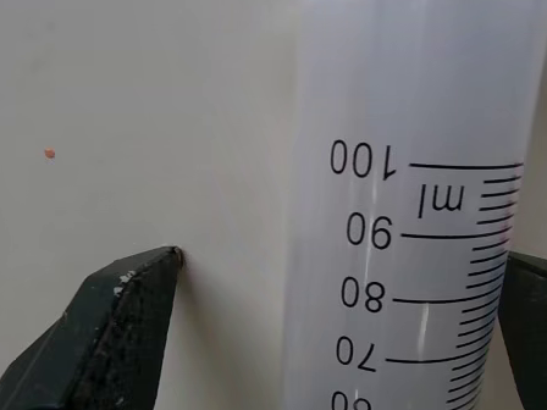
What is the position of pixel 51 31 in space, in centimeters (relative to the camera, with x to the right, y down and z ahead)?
(-4.4, -3.5, 9.9)

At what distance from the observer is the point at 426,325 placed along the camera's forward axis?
74mm

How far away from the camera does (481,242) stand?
2.90 inches

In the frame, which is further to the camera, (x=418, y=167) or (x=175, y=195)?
(x=175, y=195)

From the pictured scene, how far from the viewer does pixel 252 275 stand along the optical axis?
106 millimetres

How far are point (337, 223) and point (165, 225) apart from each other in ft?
0.15

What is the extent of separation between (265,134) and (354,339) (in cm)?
4.6

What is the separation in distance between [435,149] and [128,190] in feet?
0.21

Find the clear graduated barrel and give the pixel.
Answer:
[412,298]

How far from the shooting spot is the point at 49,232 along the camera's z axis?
0.11 metres

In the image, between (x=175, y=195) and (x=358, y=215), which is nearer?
(x=358, y=215)

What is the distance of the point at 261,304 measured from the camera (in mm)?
107

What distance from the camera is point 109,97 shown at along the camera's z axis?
3.98 inches

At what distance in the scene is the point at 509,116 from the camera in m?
0.07

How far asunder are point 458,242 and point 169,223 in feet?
0.20

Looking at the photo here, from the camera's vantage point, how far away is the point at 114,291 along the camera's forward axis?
0.232ft

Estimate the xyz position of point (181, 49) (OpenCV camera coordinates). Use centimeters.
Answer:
(-1.8, -3.1, 9.9)
